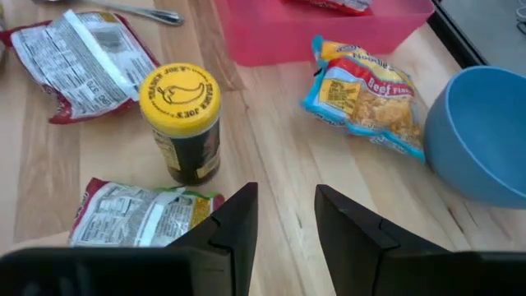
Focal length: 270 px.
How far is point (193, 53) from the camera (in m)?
0.32
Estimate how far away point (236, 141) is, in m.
0.28
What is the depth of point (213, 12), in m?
0.36
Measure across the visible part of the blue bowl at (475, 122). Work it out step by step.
True span ≈ 13.7 cm
Opposite edges: (475, 67), (475, 200)
Span in pixels = 200 - 67 = 133 px
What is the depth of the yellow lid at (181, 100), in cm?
15.9
